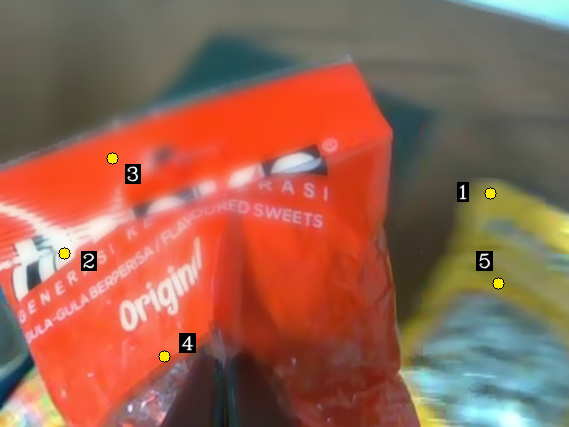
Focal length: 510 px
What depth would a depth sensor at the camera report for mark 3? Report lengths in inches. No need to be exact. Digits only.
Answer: 5
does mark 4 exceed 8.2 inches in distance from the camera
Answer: no
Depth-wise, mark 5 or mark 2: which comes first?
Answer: mark 2
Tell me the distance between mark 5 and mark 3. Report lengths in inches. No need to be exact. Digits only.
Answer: 10
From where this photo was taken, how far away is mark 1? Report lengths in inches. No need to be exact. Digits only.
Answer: 13
